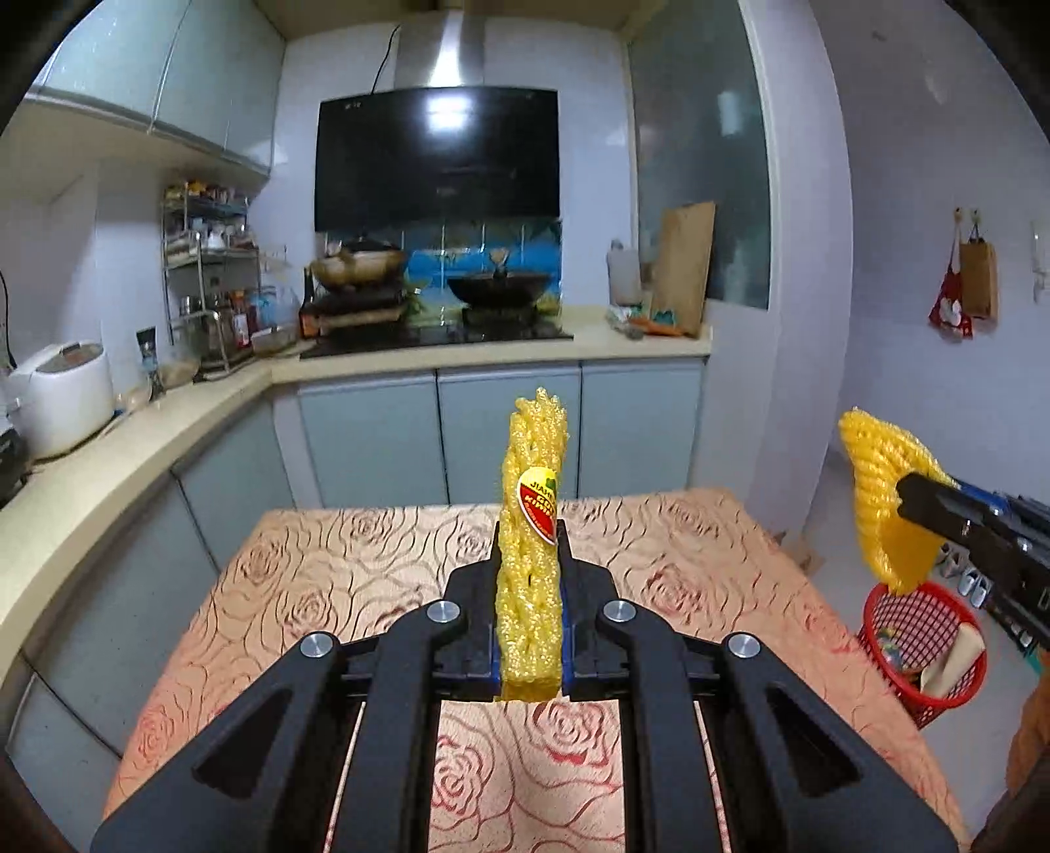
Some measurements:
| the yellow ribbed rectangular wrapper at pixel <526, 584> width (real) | 0.012 metres |
